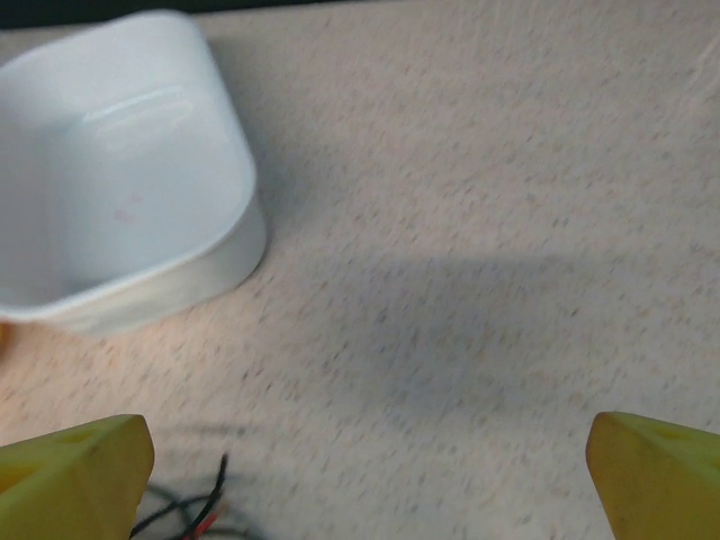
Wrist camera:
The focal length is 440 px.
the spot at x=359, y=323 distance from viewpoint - 26.5 centimetres
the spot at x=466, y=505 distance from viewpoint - 21.2 centimetres
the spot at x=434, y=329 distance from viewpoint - 25.9 centimetres
